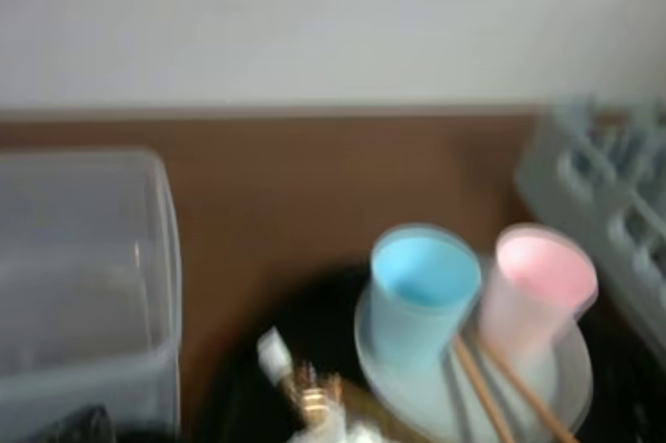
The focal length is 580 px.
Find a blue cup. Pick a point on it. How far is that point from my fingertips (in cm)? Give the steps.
Where the fingertips would meet: at (395, 433), depth ≈ 9.5 cm
Blue cup: at (426, 265), depth ≈ 44.0 cm
Forward = object depth − fingertip depth = 44.0 − 9.5 = 34.5 cm
Right of the fingertips ≈ 2.0 cm
Down from the fingertips ≈ -0.6 cm
Total distance = √(forward² + right² + down²) = √(34.5² + 2.0² + (-0.6)²) = 34.6 cm
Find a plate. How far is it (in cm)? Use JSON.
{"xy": [426, 395], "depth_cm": 42.6}
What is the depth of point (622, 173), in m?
0.67
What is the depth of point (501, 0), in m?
0.69
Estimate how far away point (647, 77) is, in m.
0.87
